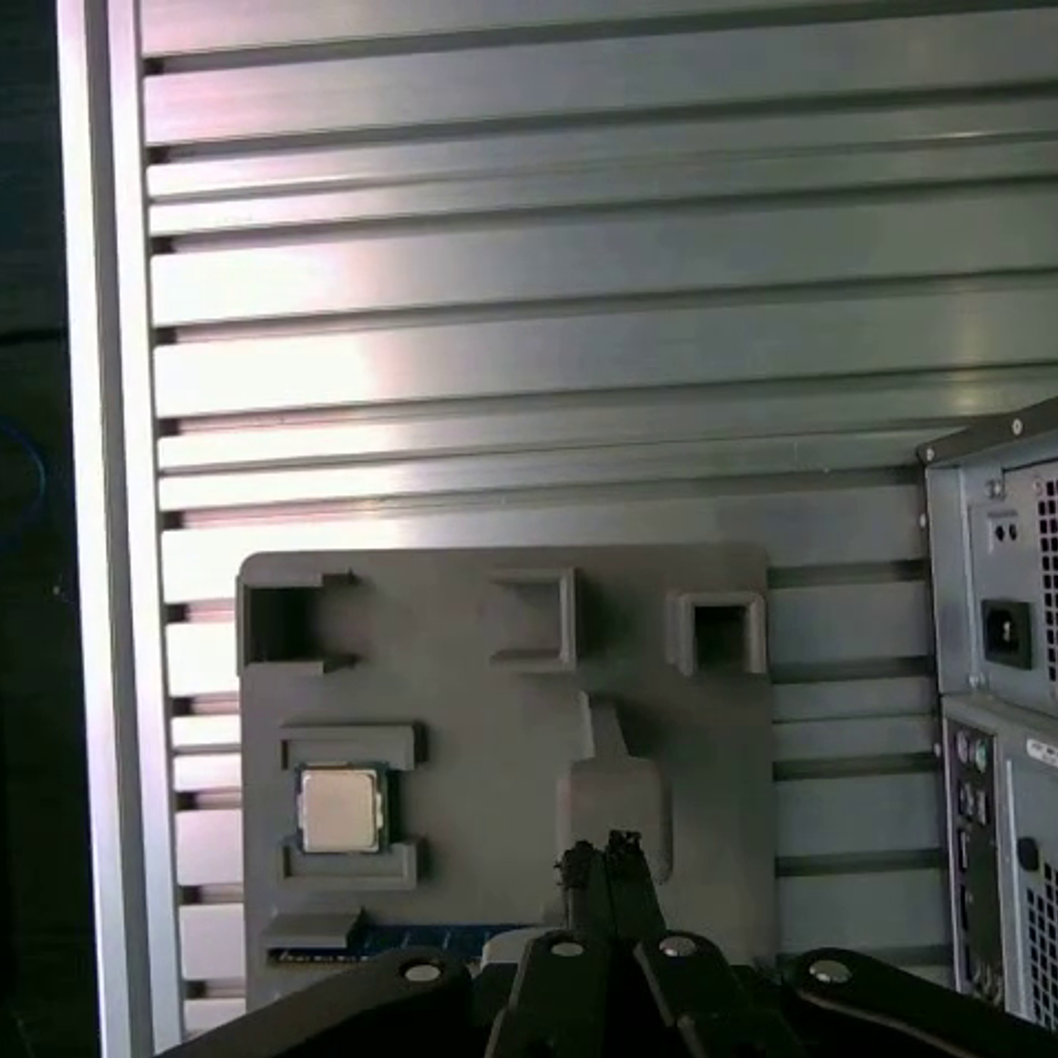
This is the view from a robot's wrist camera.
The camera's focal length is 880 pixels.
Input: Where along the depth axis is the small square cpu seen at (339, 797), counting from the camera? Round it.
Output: About 14in from the camera.
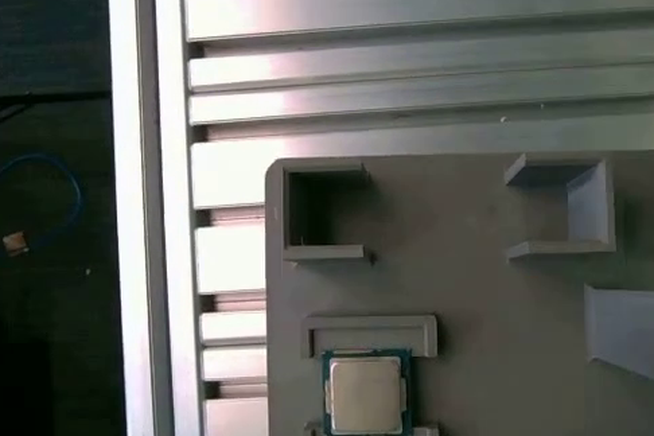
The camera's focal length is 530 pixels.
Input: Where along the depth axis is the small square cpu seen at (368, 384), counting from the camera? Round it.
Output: About 9in from the camera.
